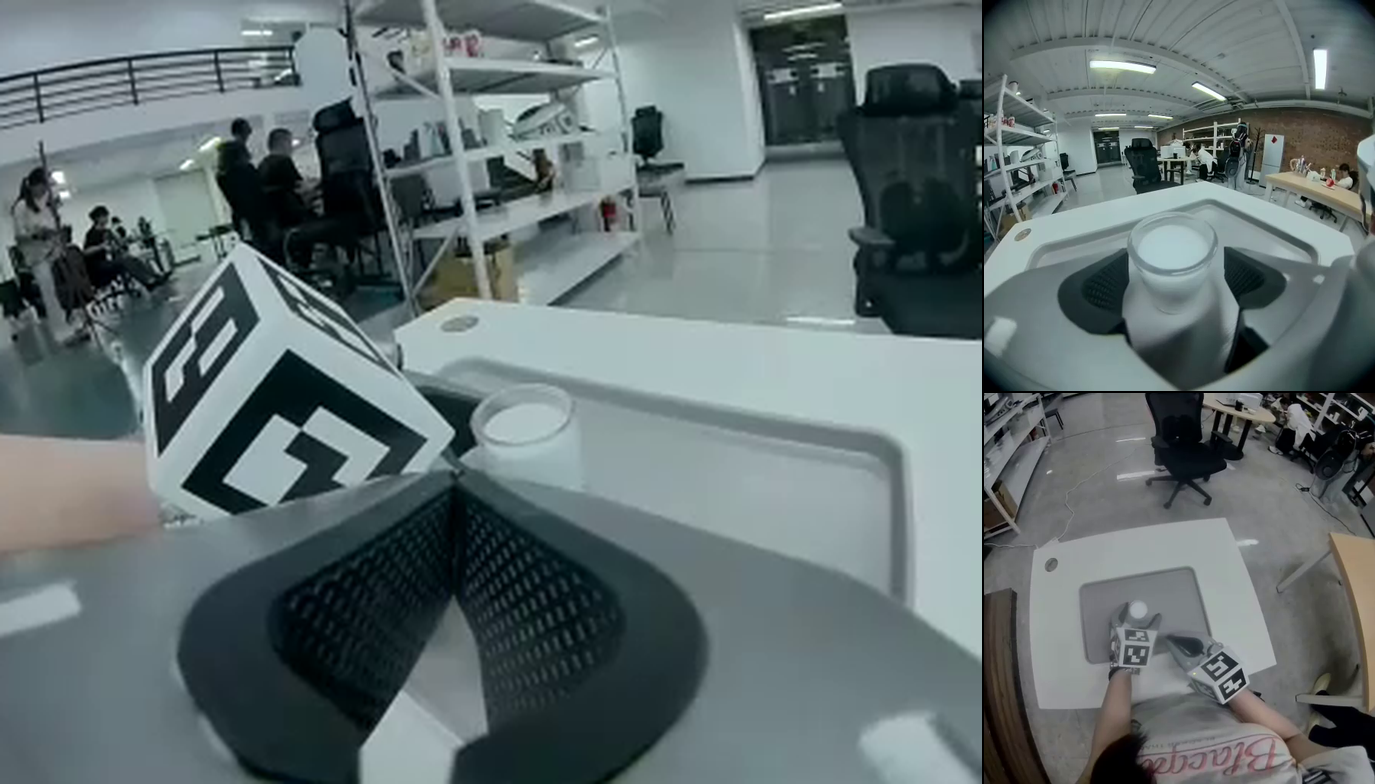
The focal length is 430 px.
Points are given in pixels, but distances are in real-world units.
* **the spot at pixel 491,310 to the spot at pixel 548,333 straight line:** 12.5 cm
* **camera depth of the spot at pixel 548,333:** 51.6 cm
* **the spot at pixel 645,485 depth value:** 25.5 cm
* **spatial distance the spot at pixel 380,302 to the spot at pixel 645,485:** 217.7 cm
